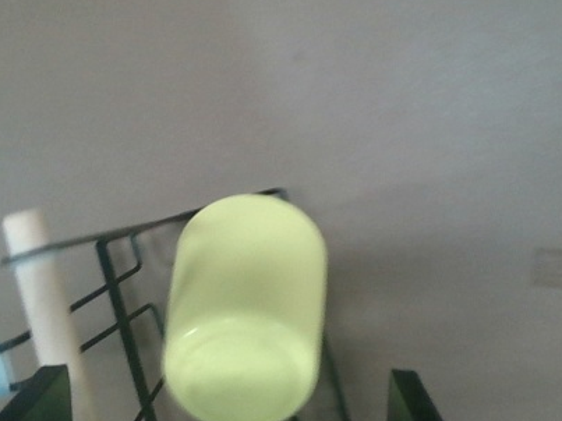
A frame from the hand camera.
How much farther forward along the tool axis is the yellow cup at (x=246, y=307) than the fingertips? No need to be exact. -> It's 3 cm.
